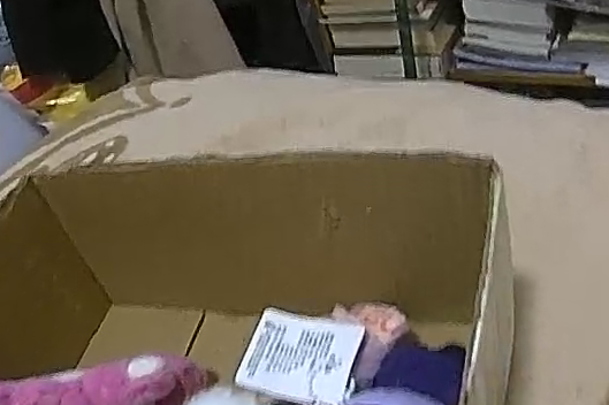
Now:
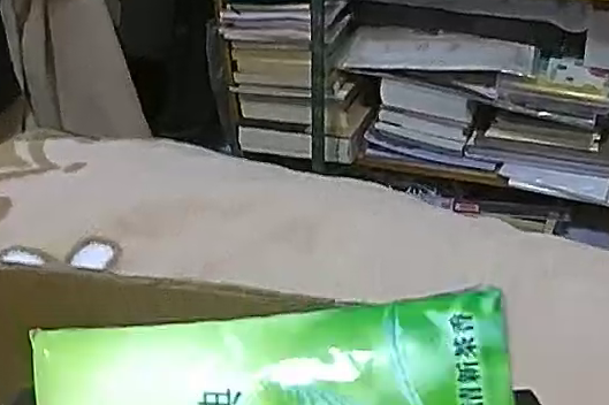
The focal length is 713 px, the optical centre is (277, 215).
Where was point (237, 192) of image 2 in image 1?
[332, 103]
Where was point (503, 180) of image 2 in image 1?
[590, 79]
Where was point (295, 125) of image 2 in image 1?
[385, 49]
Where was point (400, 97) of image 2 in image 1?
[482, 10]
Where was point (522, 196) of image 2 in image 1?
out of view
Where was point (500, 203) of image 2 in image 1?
[589, 102]
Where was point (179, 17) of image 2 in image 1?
out of view
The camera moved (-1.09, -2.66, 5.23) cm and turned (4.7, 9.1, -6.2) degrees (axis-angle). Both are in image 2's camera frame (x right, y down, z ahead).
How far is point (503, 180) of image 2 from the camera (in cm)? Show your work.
Same point in image 1: (590, 79)
Lens distortion: too large to triangulate
Estimated depth ≈ 107.2 cm
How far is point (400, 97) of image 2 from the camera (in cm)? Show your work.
Same point in image 1: (482, 10)
Lens distortion: too large to triangulate
Estimated depth ≈ 110.4 cm
